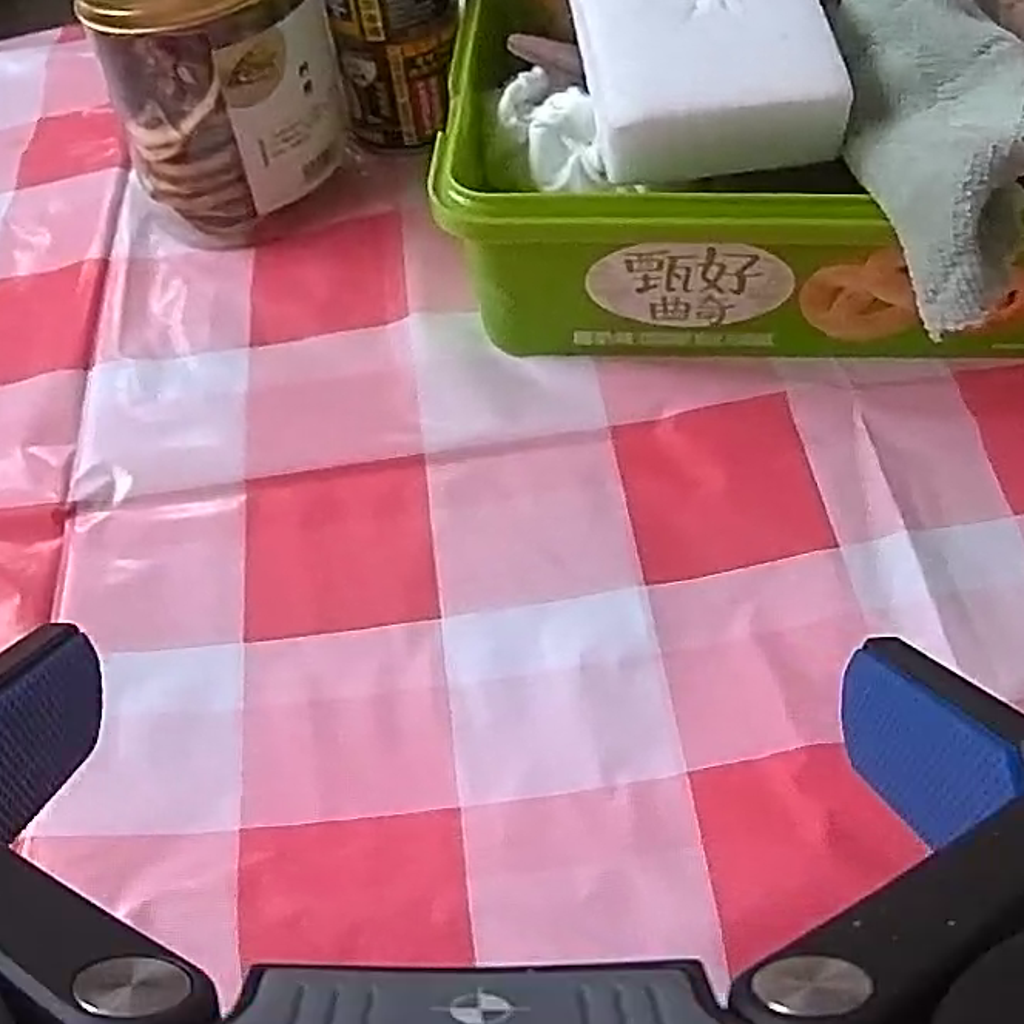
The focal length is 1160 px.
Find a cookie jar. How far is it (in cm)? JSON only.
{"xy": [213, 67], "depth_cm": 36.3}
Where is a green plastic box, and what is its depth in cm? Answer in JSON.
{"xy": [838, 282], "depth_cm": 32.5}
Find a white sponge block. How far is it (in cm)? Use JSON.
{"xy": [707, 28], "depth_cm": 30.9}
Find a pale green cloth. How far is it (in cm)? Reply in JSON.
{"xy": [946, 113], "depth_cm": 29.2}
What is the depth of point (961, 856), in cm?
7.4
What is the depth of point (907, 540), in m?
0.30
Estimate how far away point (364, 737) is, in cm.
28.4
